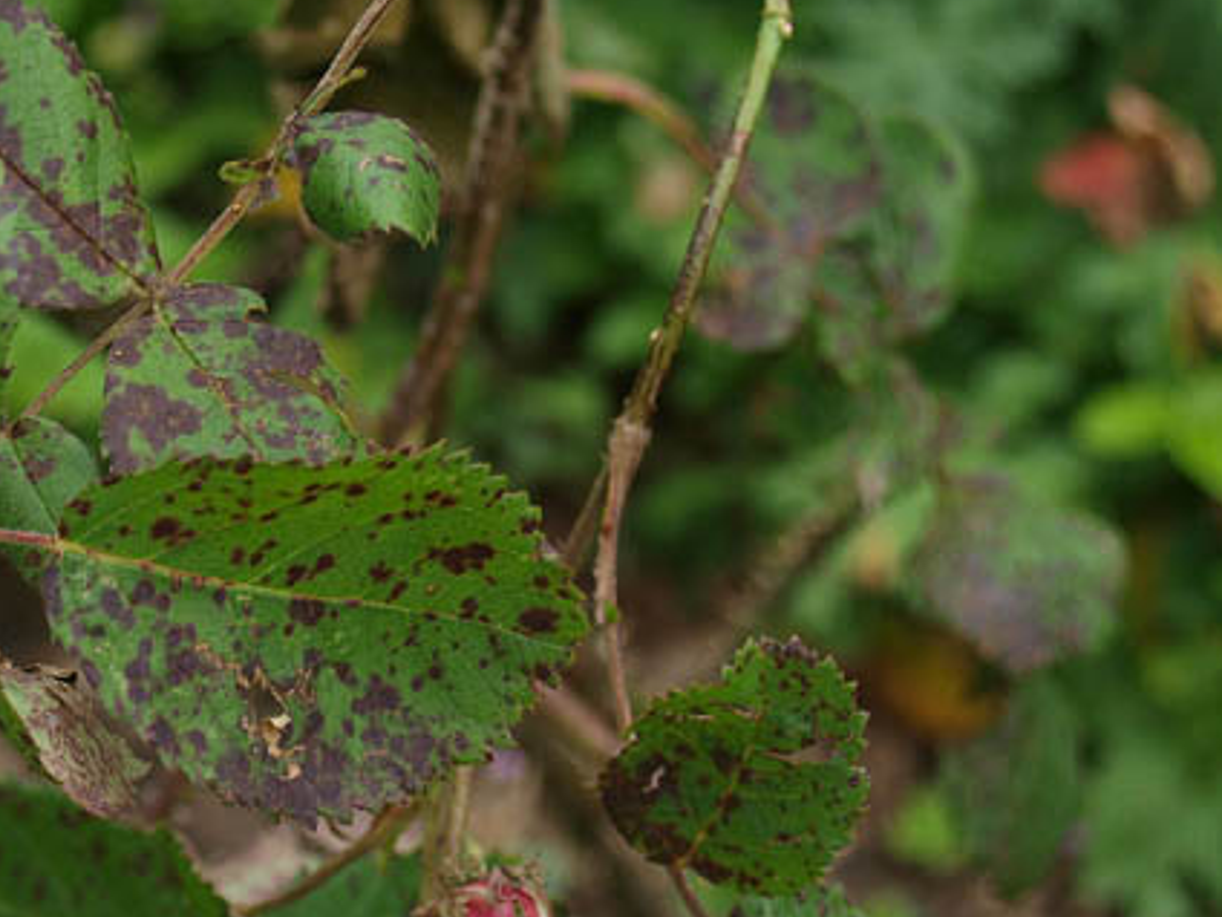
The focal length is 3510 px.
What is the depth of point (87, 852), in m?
0.543
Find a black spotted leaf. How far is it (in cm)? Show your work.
Location: (315, 618)
Endpoints: (50, 612), (580, 630)
Span in pixels = √((580 - 50)² + (630 - 612)²) = 530 px
Actual span ≈ 6.1 cm
Distance from the camera = focal length · actual span / span in pixels = 3510 · 6.1 / 530 = 40.4 cm
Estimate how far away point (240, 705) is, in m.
0.408
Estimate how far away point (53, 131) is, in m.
0.422
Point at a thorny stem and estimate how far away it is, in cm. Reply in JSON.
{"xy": [701, 243], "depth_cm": 45.9}
